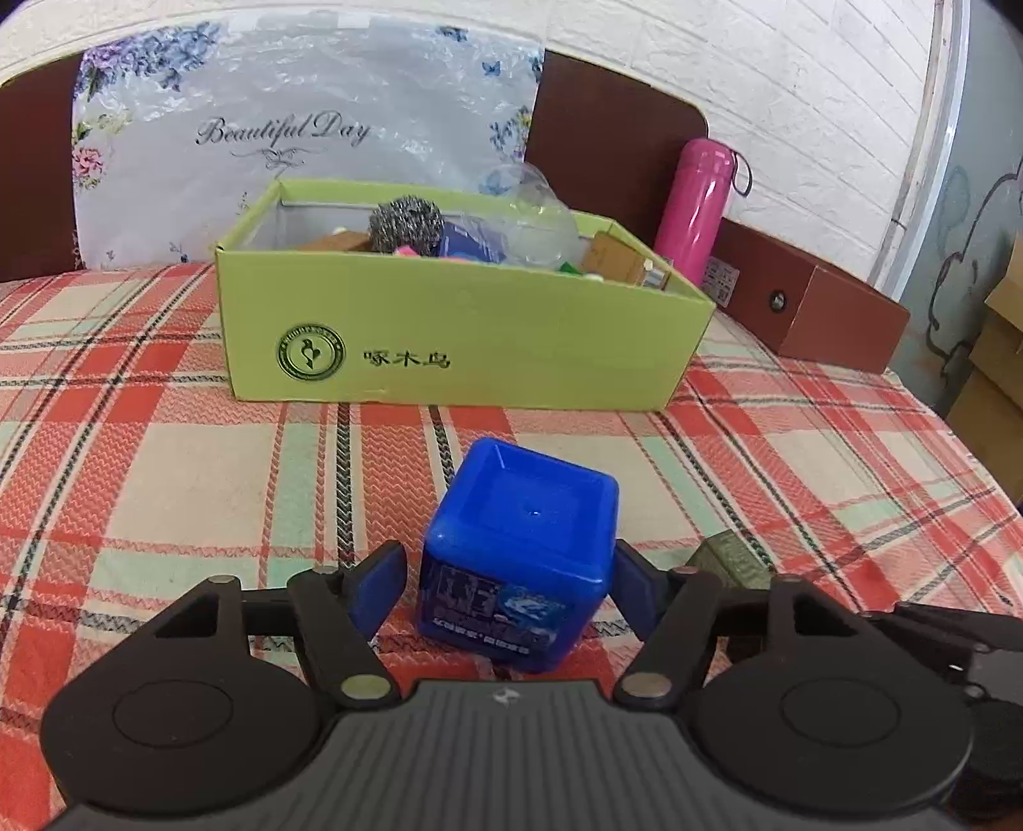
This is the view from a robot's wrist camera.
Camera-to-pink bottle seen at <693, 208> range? 0.434 m, roughly.
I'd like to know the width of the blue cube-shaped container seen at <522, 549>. Somewhere near 0.051 m.
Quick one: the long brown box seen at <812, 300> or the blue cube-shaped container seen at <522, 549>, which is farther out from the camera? It's the long brown box.
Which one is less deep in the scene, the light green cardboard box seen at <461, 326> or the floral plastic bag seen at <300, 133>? The closer one is the light green cardboard box.
